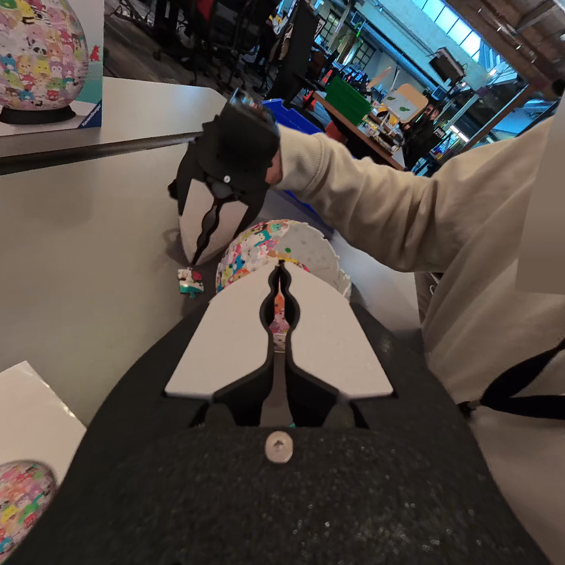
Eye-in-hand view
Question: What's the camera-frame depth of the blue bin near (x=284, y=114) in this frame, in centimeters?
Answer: 58

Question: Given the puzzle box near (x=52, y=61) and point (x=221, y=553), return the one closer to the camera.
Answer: point (x=221, y=553)

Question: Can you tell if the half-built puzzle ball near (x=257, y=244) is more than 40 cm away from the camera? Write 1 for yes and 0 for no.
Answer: 0

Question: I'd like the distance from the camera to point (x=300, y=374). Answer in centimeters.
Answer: 7

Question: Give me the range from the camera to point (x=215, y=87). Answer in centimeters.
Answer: 271

